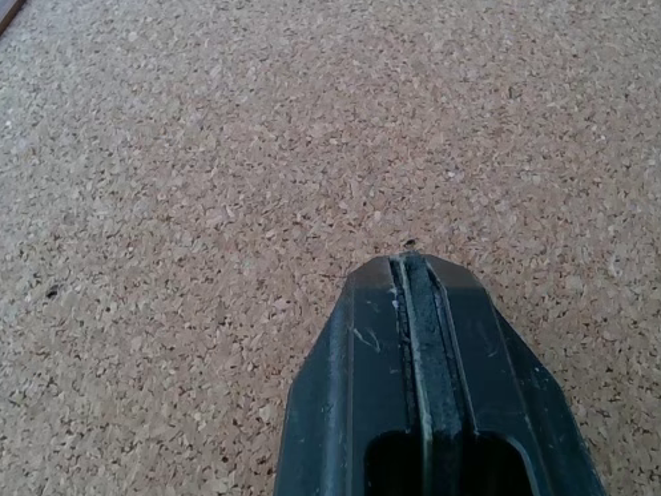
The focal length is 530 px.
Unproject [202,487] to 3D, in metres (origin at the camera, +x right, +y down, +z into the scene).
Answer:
(-0.022, 0.042, 0.093)

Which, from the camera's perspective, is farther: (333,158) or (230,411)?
(333,158)

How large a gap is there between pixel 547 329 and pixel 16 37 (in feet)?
0.59

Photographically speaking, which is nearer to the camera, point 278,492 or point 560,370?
point 278,492

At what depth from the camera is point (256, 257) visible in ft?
0.38

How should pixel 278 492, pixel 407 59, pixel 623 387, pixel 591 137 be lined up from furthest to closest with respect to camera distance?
pixel 407 59, pixel 591 137, pixel 623 387, pixel 278 492

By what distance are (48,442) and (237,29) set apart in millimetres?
120

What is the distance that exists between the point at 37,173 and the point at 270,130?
0.06 meters

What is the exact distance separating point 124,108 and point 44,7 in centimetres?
6.6

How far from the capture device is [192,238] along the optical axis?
0.395ft

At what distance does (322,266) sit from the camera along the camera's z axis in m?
0.11

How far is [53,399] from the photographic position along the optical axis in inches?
4.15

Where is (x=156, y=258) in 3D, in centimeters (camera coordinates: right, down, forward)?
(-3.9, 0.2, 11.9)

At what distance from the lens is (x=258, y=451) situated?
0.10 meters

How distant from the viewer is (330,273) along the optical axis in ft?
0.37

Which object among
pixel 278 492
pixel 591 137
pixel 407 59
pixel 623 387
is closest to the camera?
pixel 278 492

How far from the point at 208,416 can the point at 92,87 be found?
0.10m

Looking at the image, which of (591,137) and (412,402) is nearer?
(412,402)

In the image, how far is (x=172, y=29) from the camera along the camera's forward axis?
161 mm

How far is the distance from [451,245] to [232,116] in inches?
2.68

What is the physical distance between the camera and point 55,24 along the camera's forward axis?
17.1cm

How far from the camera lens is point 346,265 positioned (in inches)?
4.40

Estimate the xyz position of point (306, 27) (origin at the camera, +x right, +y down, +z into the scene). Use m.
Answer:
(-0.007, -0.066, 0.154)
